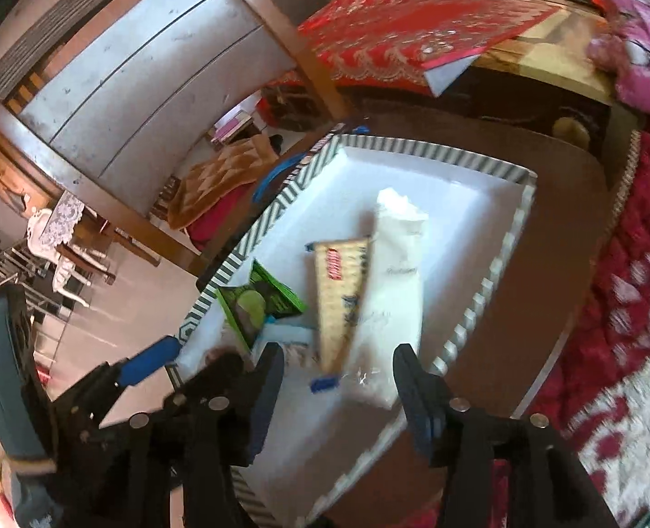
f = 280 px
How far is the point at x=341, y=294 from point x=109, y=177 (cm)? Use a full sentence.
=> The straight-line distance between the point at x=341, y=294 and point x=109, y=177 is 30.7 centimeters.
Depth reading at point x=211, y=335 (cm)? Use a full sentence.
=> The photo places point x=211, y=335 at a depth of 27.6 centimeters.
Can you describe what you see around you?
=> A shallow white box with a striped rim sits on a dark brown wooden surface, holding a few packets, including a green one and a cream one with red lettering, beside a long white package. My black gripper fingers are in front of it at the bottom of the view. Around it are a wooden chair back with grey slats, a red patterned cloth and a deep red and white patterned fabric.
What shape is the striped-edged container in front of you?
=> Rectangular and shallow
